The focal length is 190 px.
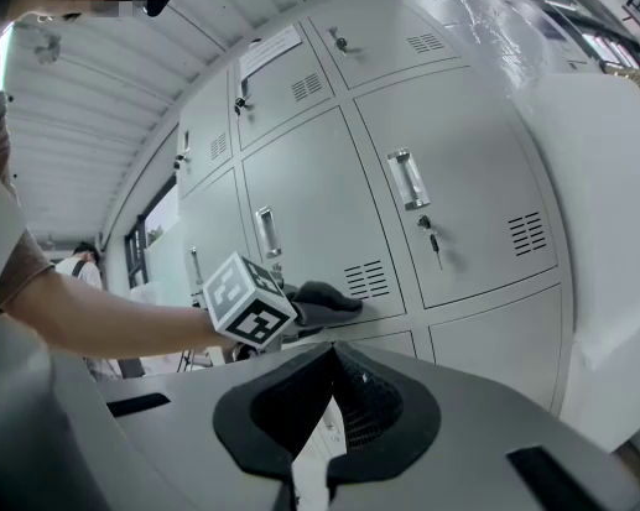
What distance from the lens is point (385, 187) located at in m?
0.293

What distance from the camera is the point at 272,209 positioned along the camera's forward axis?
383 millimetres

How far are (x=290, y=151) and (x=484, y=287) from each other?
1.452ft

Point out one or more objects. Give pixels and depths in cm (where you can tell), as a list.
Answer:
- door (317, 223): 34.4 cm
- paper sheet (277, 51)
- cloth (326, 302): 27.6 cm

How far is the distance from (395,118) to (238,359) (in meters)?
0.480

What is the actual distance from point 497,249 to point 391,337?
0.751 ft

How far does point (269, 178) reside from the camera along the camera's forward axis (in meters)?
0.384

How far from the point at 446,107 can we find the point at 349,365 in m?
0.414

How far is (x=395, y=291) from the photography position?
0.295 m

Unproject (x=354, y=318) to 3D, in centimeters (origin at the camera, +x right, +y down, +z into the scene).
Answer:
(6.2, 11.4, 32.4)

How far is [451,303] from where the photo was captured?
0.848ft

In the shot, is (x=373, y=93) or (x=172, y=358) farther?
(x=172, y=358)

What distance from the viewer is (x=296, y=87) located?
352mm

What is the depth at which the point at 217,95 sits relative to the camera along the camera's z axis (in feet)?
1.534

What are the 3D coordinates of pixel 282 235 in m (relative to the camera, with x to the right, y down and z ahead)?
(-0.076, -0.040, 0.376)

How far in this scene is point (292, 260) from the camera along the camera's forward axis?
36.9 centimetres

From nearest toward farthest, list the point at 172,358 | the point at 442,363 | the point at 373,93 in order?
the point at 442,363 < the point at 373,93 < the point at 172,358
